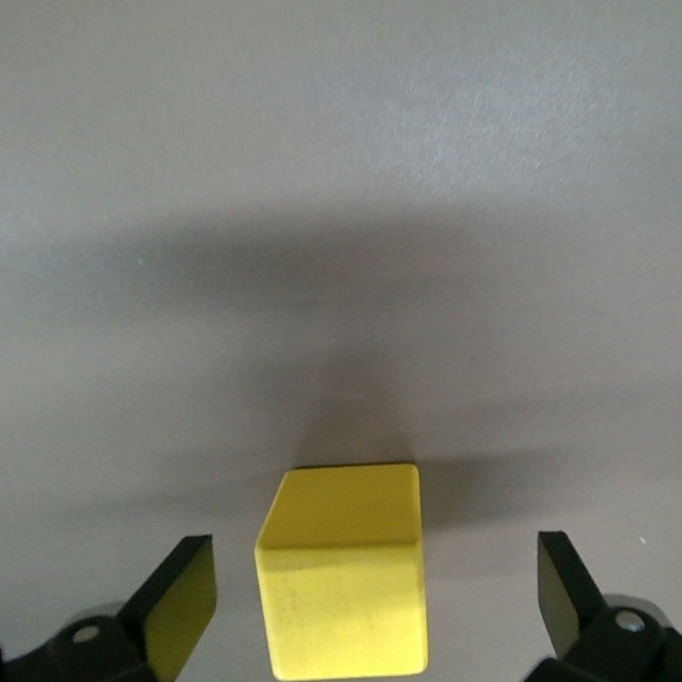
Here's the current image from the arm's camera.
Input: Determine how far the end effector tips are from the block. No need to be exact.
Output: 2 centimetres
